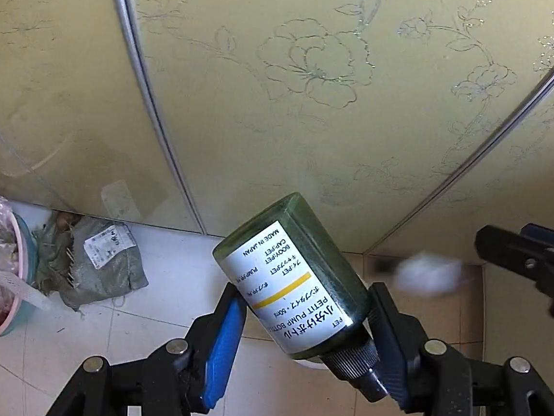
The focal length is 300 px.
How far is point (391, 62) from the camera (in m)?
0.21
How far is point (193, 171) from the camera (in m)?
0.39
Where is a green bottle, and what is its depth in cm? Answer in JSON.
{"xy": [291, 274], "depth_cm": 8.9}
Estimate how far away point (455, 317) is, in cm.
63.3
